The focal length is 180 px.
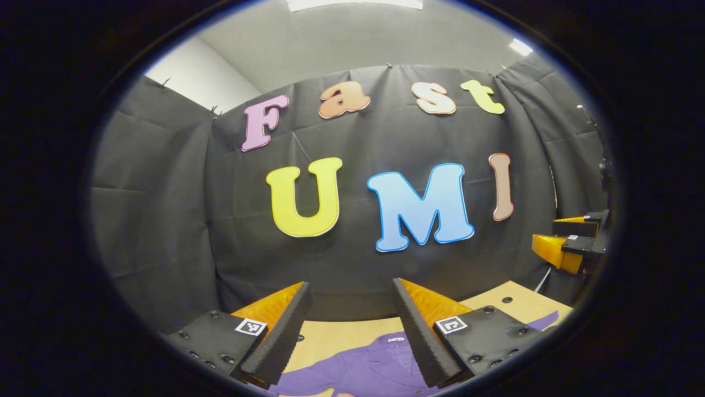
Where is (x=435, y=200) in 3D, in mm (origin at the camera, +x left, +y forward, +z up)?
(-332, 641, -2)

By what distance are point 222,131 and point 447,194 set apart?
1.513 m

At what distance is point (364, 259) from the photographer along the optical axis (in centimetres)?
66.4

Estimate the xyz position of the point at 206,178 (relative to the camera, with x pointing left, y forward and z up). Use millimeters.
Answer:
(1016, 884, 171)

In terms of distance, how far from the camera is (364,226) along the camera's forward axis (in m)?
0.692

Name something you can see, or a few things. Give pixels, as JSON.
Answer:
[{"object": "wooden table", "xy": [336, 337]}, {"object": "purple garment", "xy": [363, 369]}]

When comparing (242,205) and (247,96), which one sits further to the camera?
(247,96)

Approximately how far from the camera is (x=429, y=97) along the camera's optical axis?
2.482ft

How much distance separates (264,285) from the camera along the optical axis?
72.3 cm

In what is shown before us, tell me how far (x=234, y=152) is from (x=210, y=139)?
0.398 metres

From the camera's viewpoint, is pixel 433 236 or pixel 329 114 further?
pixel 329 114

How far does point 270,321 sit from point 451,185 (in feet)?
2.435

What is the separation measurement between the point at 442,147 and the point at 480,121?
1.163 ft

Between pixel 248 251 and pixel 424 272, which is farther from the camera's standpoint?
pixel 248 251

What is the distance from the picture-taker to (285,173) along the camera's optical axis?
2.705 feet

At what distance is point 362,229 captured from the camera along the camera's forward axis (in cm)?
69.1

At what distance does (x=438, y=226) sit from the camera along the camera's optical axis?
62.8 centimetres

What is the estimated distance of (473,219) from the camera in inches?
24.05
